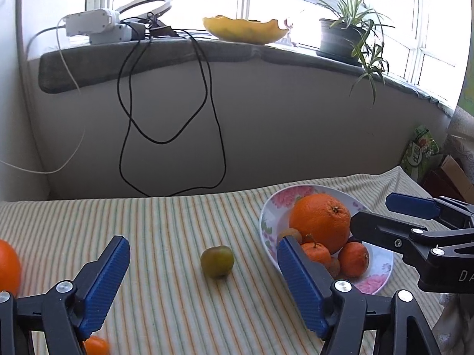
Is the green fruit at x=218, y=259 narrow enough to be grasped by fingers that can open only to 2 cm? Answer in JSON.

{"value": false}

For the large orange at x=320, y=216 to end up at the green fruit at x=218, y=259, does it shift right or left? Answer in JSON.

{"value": "left"}

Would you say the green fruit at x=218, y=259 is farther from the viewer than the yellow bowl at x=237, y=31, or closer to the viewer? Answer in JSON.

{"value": "closer"}

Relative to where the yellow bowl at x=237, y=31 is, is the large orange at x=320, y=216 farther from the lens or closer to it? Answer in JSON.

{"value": "closer"}

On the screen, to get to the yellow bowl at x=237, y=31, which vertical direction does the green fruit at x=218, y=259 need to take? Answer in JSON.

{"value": "up"}

